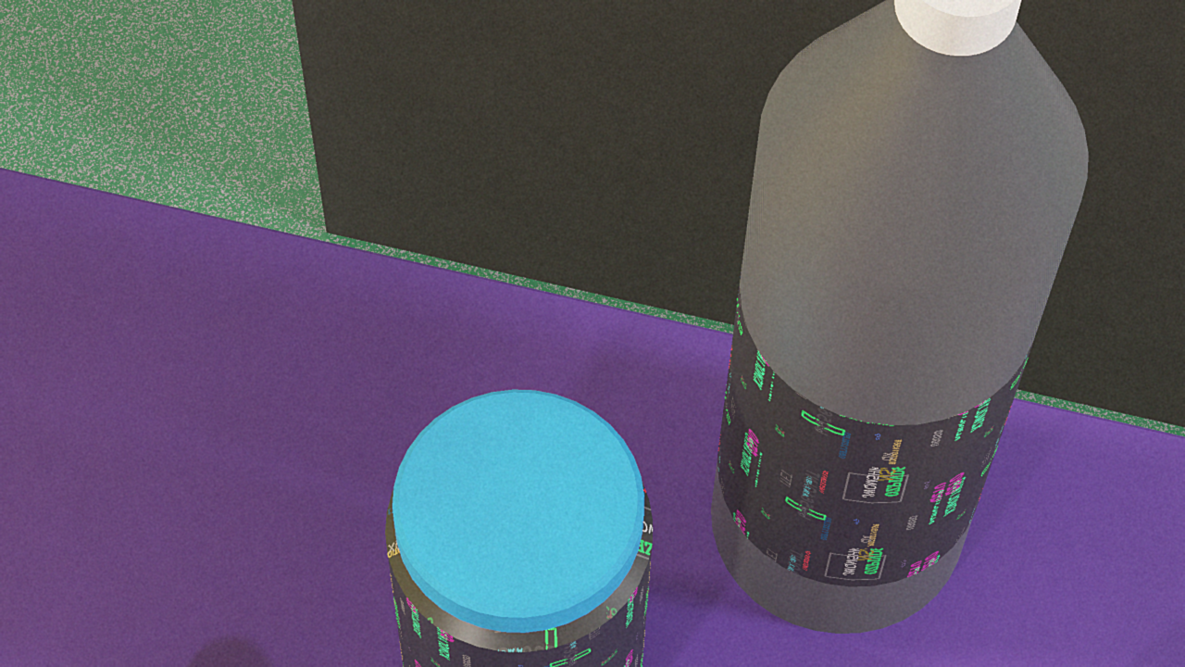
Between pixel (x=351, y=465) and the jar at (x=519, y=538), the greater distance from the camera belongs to pixel (x=351, y=465).
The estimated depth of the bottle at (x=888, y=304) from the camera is 66.5 cm.
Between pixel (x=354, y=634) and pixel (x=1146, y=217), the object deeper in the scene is pixel (x=1146, y=217).
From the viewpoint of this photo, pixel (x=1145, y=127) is 133.4 cm away.
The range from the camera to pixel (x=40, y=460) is 88.6 cm.
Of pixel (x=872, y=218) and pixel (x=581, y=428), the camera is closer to pixel (x=872, y=218).
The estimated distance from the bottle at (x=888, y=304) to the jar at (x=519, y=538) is 13.5 cm.
